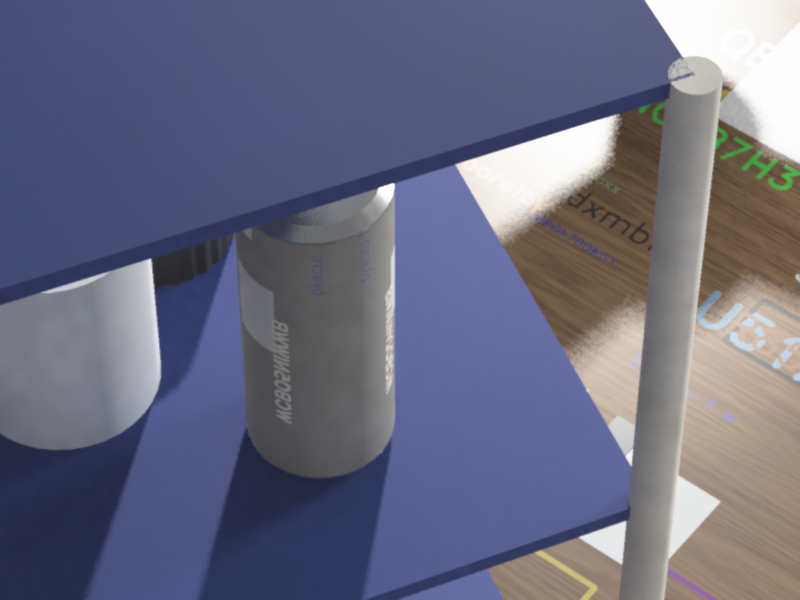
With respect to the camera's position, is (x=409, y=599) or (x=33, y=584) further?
(x=409, y=599)

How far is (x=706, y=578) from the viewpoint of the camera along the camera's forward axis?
135.5 centimetres

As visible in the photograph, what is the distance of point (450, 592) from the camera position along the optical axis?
1341 mm

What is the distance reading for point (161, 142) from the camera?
924mm

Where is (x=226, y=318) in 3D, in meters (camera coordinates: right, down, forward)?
(-0.064, 0.007, 1.160)

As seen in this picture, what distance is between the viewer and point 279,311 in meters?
1.041

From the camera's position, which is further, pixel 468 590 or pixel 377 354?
pixel 468 590

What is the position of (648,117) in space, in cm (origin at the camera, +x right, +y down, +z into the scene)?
(12.1, -8.9, 153.1)

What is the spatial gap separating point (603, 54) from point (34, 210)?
7.03 inches

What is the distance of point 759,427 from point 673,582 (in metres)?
0.095

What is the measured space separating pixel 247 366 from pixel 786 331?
1.400ft

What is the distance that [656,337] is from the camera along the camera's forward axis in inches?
40.41

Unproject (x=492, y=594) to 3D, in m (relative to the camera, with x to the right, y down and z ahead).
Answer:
(0.040, 0.126, 1.341)

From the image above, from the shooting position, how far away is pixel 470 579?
134.6cm

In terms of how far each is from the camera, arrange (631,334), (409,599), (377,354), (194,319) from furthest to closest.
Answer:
(631,334)
(409,599)
(194,319)
(377,354)

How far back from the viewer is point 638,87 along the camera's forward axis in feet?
3.080

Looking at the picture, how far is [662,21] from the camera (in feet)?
5.163

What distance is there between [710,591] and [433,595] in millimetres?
120

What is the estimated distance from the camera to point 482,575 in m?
1.347

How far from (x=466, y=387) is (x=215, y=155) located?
9.59 inches

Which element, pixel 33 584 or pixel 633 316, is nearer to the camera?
pixel 33 584

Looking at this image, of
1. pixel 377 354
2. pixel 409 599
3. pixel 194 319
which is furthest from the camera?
pixel 409 599

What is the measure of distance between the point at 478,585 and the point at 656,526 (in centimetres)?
25.0
